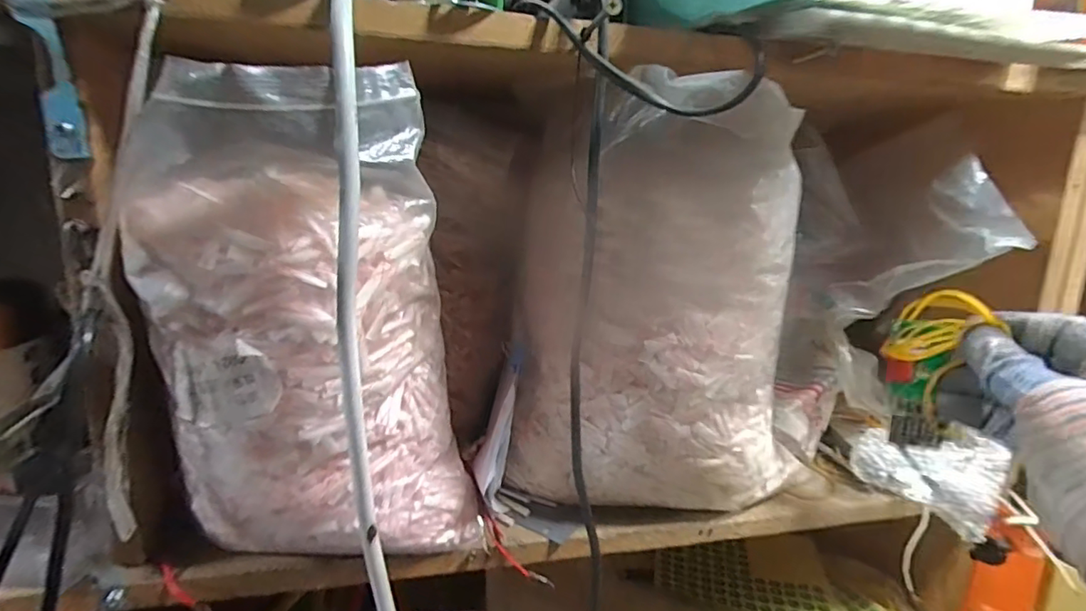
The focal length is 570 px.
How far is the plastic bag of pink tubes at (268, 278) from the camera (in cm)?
28.7
